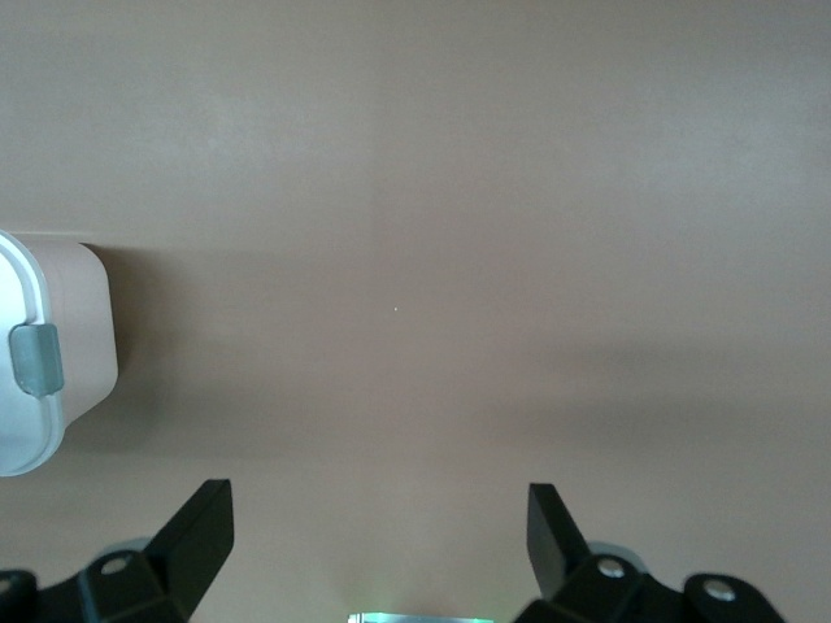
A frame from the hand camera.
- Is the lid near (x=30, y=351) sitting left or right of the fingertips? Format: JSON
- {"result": "left"}
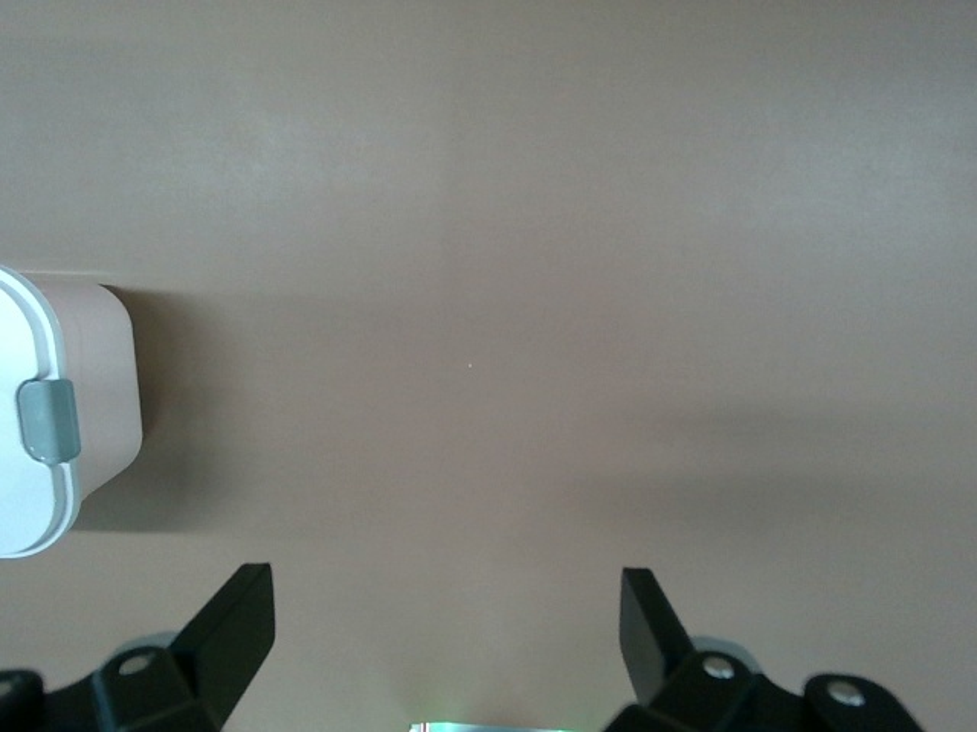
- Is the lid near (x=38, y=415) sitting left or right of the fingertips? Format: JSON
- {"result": "left"}
